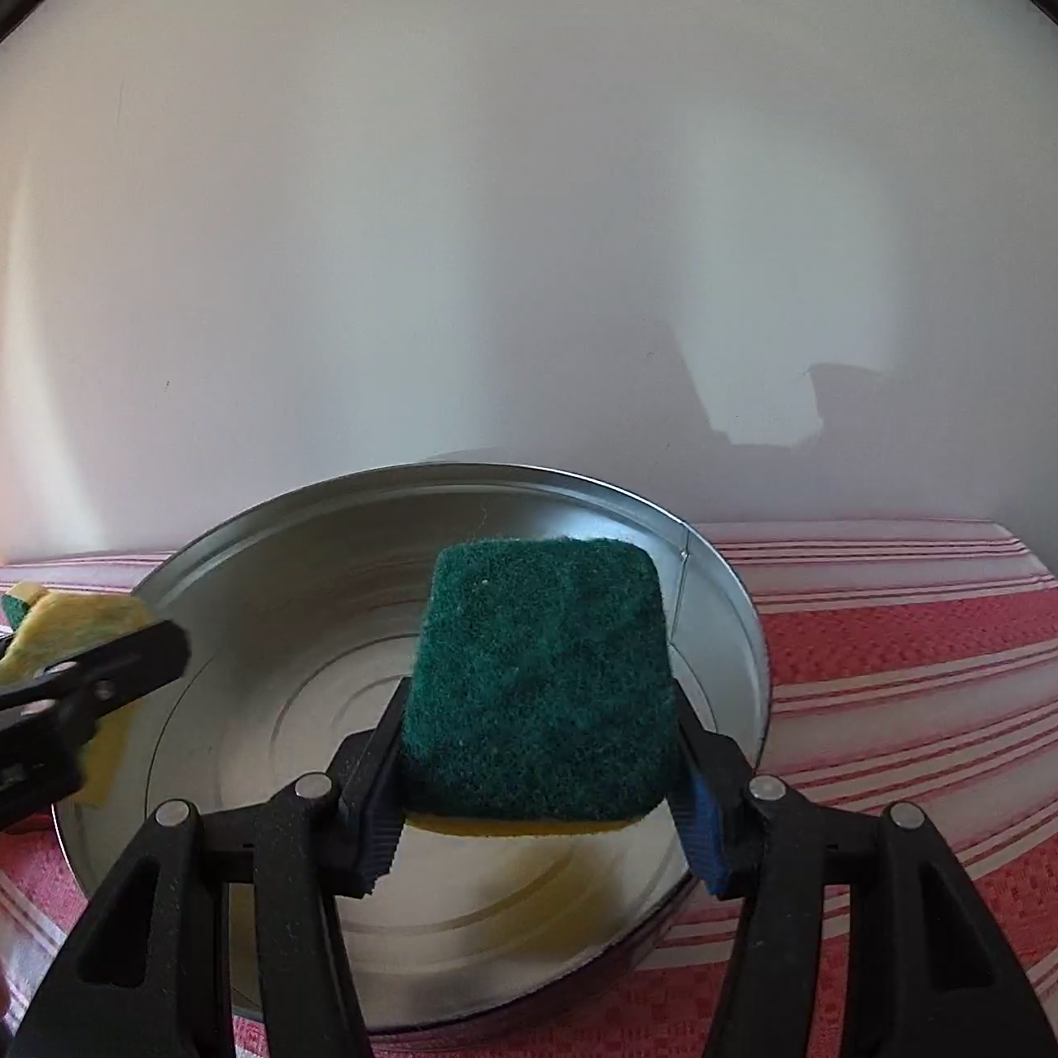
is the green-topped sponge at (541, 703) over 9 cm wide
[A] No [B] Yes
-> A
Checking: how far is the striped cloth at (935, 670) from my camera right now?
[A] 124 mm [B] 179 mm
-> B
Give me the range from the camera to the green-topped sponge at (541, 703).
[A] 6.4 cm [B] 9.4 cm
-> B
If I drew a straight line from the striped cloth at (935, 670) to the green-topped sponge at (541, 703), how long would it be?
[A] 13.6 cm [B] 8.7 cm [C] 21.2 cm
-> C
